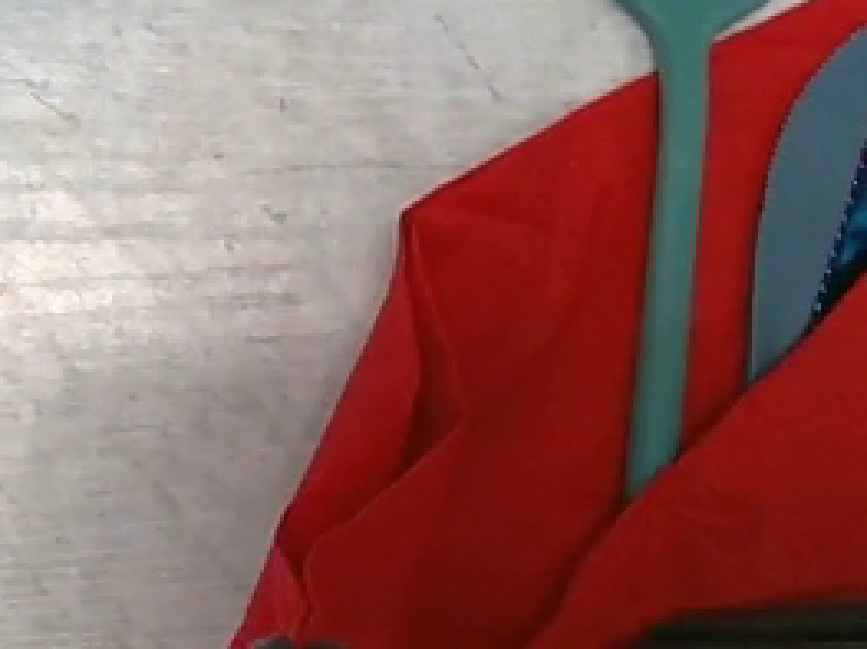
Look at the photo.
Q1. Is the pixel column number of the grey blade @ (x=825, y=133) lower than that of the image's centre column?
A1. no

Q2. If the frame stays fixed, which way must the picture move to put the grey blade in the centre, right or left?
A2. left

